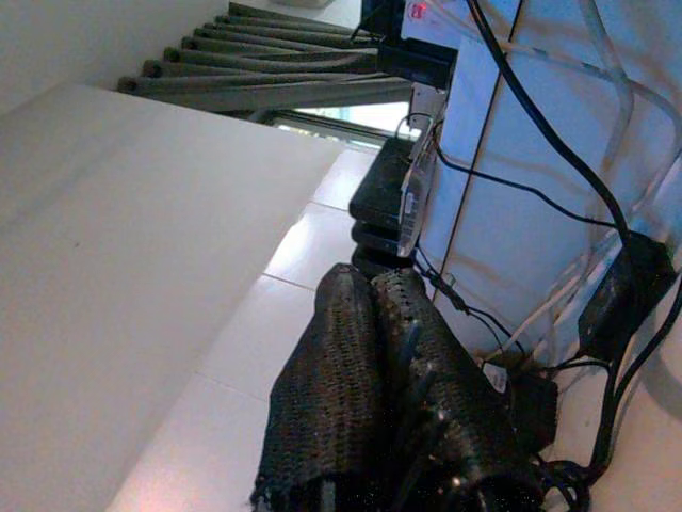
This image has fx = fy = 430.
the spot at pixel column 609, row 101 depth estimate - 34.8 cm
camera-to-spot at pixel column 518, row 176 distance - 43.0 cm
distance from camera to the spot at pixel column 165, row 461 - 79.3 cm
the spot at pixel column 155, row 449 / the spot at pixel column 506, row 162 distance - 79.4 cm
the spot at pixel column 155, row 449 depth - 80.3 cm
